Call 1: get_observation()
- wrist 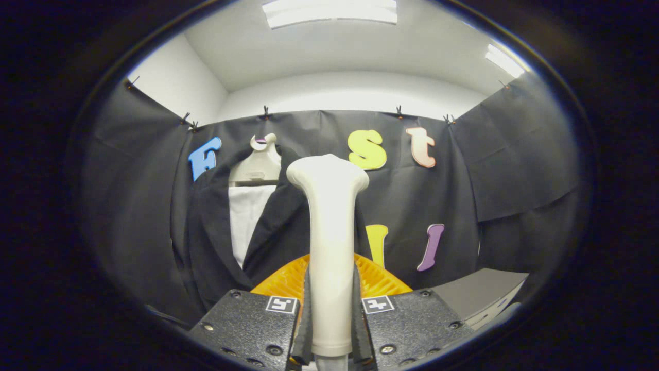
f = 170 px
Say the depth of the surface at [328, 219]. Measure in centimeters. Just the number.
12.6
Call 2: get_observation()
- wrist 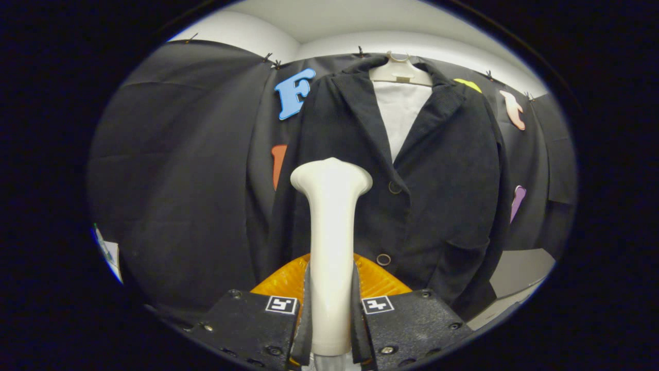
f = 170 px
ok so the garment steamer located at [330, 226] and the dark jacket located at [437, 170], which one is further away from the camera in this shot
dark jacket
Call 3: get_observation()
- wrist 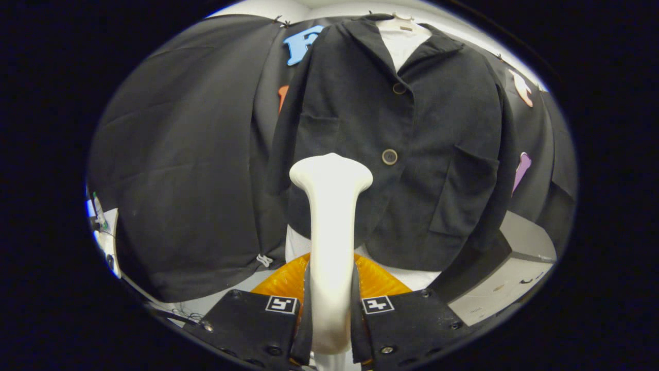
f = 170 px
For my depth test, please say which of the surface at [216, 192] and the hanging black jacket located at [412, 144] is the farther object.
surface at [216, 192]
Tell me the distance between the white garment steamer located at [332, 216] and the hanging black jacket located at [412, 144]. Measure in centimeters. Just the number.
16.1
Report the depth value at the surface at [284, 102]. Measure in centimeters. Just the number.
27.4
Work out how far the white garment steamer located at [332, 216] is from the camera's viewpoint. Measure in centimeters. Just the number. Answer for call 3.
12.7
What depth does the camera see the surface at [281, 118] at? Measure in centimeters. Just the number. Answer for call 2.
68.8
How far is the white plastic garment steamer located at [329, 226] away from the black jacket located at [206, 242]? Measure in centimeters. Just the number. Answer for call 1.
28.7
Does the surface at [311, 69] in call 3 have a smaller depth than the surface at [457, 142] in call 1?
yes
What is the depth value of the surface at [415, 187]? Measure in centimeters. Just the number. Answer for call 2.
20.4
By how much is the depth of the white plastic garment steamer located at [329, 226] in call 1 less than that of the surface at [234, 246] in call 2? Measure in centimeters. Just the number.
50.5
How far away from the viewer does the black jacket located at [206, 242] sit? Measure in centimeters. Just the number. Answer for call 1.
23.5
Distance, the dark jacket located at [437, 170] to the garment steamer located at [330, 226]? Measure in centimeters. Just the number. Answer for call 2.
17.3
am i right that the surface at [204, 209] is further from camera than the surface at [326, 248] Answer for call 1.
yes
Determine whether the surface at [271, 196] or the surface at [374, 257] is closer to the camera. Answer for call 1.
surface at [271, 196]
